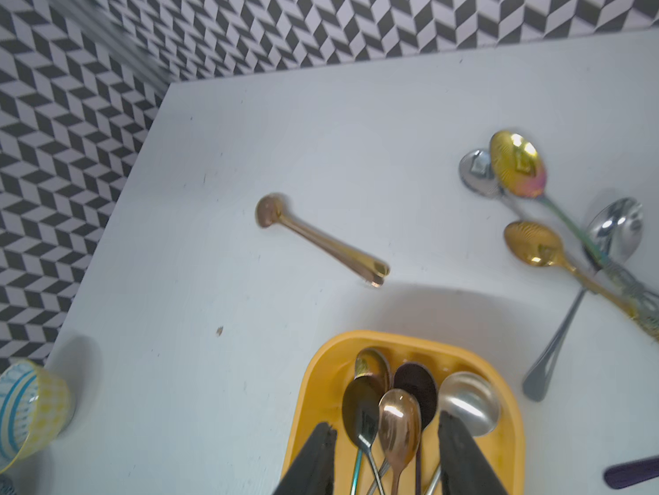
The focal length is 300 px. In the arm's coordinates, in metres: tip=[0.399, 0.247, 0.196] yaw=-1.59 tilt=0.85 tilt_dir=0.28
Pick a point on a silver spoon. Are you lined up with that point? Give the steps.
Silver spoon: at (468, 398)
Going straight down, the gripper lands at: (432, 394)
Error right in the picture ≈ 0.027 m
Error up in the picture ≈ -0.001 m
Picture right, in the arm's axes = (cos(yaw), sin(yaw)) = (cos(-1.59), sin(-1.59)) = (-0.019, -1.000)
Picture up, in the arm's axes = (-sin(yaw), cos(yaw)) = (1.000, -0.019)
Move = error right × picture right + error up × picture up = 0.027 × (-0.019, -1.000) + (-0.001) × (1.000, -0.019) = (-0.002, -0.027) m
Target = tip + move = (0.399, 0.247) + (-0.002, -0.027) = (0.397, 0.220) m
Distance to move = √((-0.002)² + (-0.027)²) = 0.027 m
Lined up (within 0.02 m)? 0.027 ≥ 0.02, so no
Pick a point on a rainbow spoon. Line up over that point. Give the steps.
Rainbow spoon: at (515, 160)
Going straight down, the gripper lands at: (432, 394)
Error right in the picture ≈ 0.090 m
Error up in the picture ≈ 0.193 m
Picture right, in the arm's axes = (cos(yaw), sin(yaw)) = (cos(-1.59), sin(-1.59)) = (-0.019, -1.000)
Picture up, in the arm's axes = (-sin(yaw), cos(yaw)) = (1.000, -0.019)
Move = error right × picture right + error up × picture up = 0.090 × (-0.019, -1.000) + 0.193 × (1.000, -0.019) = (0.191, -0.094) m
Target = tip + move = (0.399, 0.247) + (0.191, -0.094) = (0.590, 0.153) m
Distance to move = √(0.191² + (-0.094)²) = 0.213 m
Already lined up (within 0.02 m)? 0.213 ≥ 0.02, so no
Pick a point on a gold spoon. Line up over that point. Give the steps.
Gold spoon: at (271, 212)
Going straight down, the gripper lands at: (432, 394)
Error right in the picture ≈ -0.184 m
Error up in the picture ≈ 0.188 m
Picture right, in the arm's axes = (cos(yaw), sin(yaw)) = (cos(-1.59), sin(-1.59)) = (-0.019, -1.000)
Picture up, in the arm's axes = (-sin(yaw), cos(yaw)) = (1.000, -0.019)
Move = error right × picture right + error up × picture up = -0.184 × (-0.019, -1.000) + 0.188 × (1.000, -0.019) = (0.191, 0.180) m
Target = tip + move = (0.399, 0.247) + (0.191, 0.180) = (0.590, 0.427) m
Distance to move = √(0.191² + 0.180²) = 0.262 m
Already lined up (within 0.02 m)? 0.262 ≥ 0.02, so no
